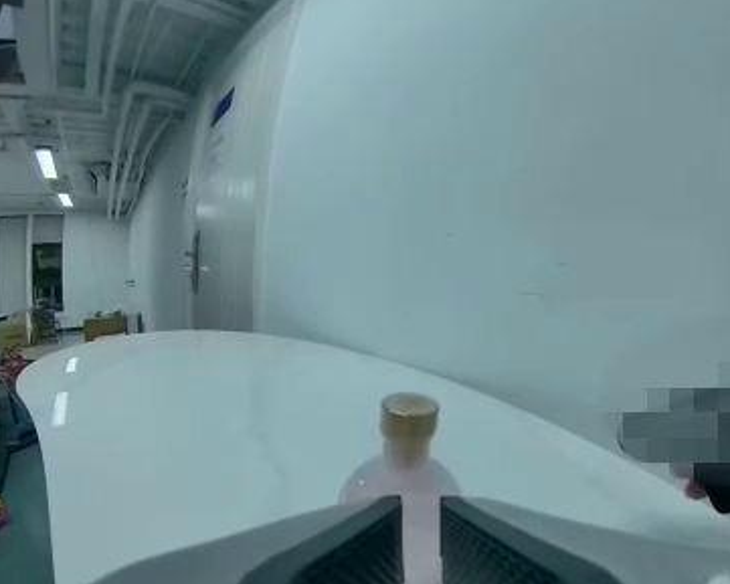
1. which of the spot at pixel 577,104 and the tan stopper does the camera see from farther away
the spot at pixel 577,104
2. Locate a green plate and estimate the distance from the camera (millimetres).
I can't answer that: there isn't a green plate in the photo.
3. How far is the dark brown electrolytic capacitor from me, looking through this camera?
No dark brown electrolytic capacitor in view, so I can't say.
